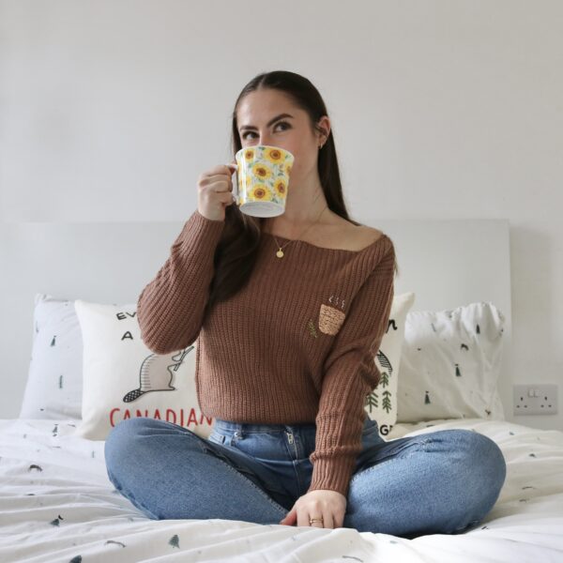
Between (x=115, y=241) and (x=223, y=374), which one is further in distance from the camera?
(x=115, y=241)

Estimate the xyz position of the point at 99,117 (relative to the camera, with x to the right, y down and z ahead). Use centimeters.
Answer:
(-53, -47, 230)

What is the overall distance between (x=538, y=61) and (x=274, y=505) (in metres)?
1.68

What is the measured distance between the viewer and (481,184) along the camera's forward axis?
229cm

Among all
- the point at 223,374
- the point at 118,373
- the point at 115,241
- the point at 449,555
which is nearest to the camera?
the point at 449,555

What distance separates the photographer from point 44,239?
87.1 inches

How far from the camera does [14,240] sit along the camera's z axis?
222 cm

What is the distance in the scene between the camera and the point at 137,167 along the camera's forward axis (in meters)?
2.30

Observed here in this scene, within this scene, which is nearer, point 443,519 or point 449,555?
point 449,555

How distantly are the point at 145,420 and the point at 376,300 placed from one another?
0.42m

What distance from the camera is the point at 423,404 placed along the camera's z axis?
190 cm

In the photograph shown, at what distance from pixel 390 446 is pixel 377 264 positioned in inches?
12.2

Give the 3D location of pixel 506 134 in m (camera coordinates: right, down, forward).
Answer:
(0.65, -0.42, 2.29)

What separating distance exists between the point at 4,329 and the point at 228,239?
110cm

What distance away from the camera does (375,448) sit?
4.11 feet

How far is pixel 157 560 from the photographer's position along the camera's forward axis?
0.83 metres

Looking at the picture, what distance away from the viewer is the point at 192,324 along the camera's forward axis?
129 cm

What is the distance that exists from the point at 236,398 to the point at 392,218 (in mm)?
1157

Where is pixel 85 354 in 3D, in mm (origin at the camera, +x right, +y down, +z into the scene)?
(-453, 168, 1842)

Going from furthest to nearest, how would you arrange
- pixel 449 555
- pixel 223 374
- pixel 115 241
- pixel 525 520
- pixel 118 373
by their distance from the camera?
1. pixel 115 241
2. pixel 118 373
3. pixel 223 374
4. pixel 525 520
5. pixel 449 555

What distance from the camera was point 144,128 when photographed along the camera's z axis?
7.55 ft

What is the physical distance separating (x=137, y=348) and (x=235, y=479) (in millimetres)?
760

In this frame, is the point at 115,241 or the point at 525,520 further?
the point at 115,241
